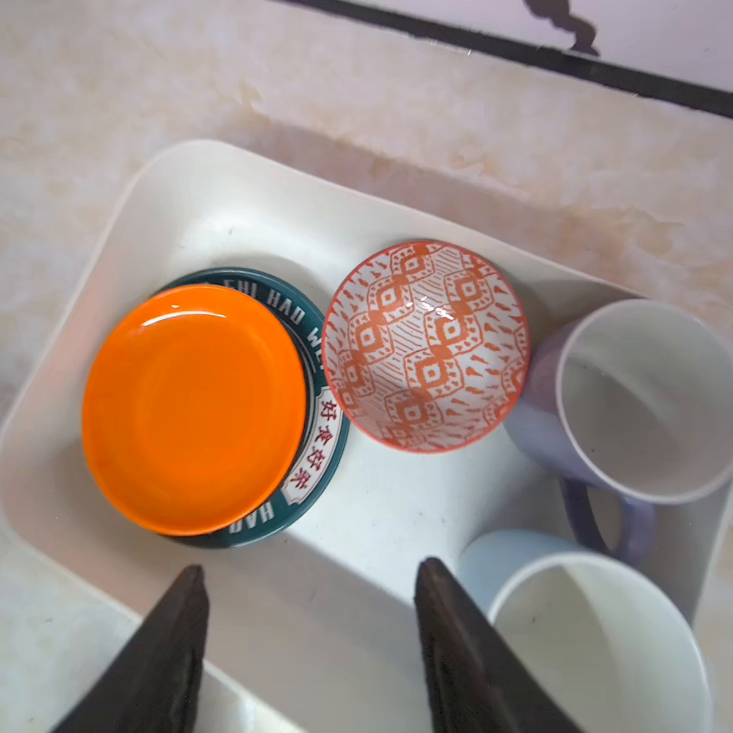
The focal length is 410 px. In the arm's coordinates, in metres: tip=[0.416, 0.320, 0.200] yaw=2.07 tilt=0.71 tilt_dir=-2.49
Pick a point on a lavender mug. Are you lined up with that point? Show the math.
Lavender mug: at (622, 401)
Spot straight below the gripper: (346, 495)
Gap right in the picture ≈ 0.180 m
Gap up in the picture ≈ 0.056 m
Picture right, in the arm's axes = (cos(yaw), sin(yaw)) = (cos(2.07), sin(2.07)) = (-0.479, 0.878)
Picture up, in the arm's axes = (-sin(yaw), cos(yaw)) = (-0.878, -0.479)
Move = gap right · picture right + gap up · picture up = 0.180 · (-0.479, 0.878) + 0.056 · (-0.878, -0.479) = (-0.135, 0.131) m
Target = tip + move = (0.416, 0.320) + (-0.135, 0.131) = (0.281, 0.451) m
Length of the move = √((-0.135)² + 0.131²) = 0.188 m
Lined up (within 0.02 m)? 0.188 ≥ 0.02, so no
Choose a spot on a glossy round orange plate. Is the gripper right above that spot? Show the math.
Glossy round orange plate: at (195, 398)
Spot straight below the gripper: (346, 495)
Gap right in the picture ≈ -0.100 m
Gap up in the picture ≈ 0.061 m
Picture right, in the arm's axes = (cos(yaw), sin(yaw)) = (cos(2.07), sin(2.07)) = (-0.479, 0.878)
Picture up, in the arm's axes = (-sin(yaw), cos(yaw)) = (-0.878, -0.479)
Move = gap right · picture right + gap up · picture up = -0.100 · (-0.479, 0.878) + 0.061 · (-0.878, -0.479) = (-0.006, -0.117) m
Target = tip + move = (0.416, 0.320) + (-0.006, -0.117) = (0.410, 0.203) m
Length of the move = √((-0.006)² + (-0.117)²) = 0.117 m
Lined up (within 0.02 m)? 0.117 ≥ 0.02, so no
